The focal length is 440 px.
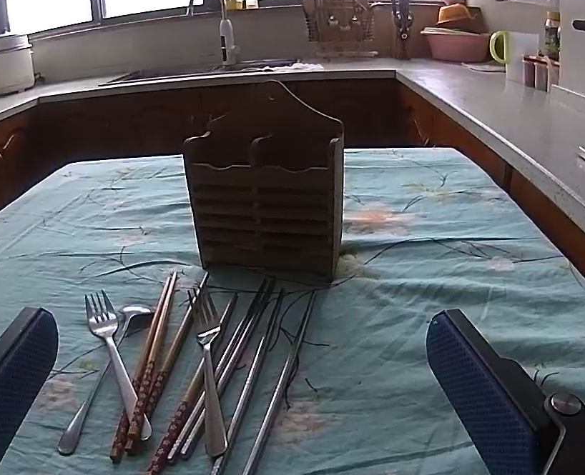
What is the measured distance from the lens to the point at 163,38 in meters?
1.810

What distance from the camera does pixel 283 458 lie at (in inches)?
9.40

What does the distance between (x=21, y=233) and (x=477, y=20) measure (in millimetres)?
1839

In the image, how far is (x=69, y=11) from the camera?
1.849 metres

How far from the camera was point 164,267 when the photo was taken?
0.430m

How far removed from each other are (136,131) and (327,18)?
881mm

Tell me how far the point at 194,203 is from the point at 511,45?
1.123m

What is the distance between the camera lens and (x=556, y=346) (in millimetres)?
290

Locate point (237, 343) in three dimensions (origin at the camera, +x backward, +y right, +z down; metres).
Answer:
(-0.331, -0.040, 0.082)

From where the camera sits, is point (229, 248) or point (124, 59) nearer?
point (229, 248)

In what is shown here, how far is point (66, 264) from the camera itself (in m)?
0.435

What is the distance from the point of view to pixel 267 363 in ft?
1.027

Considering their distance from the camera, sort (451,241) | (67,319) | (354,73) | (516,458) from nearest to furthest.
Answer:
(516,458) → (67,319) → (451,241) → (354,73)

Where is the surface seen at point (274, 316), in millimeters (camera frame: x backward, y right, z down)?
(-360, -14, 65)

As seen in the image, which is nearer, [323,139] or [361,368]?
[361,368]

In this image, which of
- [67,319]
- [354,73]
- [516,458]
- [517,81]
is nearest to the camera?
[516,458]

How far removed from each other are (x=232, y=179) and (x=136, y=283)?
140mm

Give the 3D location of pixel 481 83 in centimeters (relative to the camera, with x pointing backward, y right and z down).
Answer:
(-107.3, 52.8, -40.1)

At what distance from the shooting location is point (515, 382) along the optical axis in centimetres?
8.2

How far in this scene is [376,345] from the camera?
323 millimetres

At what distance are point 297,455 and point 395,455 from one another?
58 mm

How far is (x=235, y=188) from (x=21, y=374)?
0.311 m
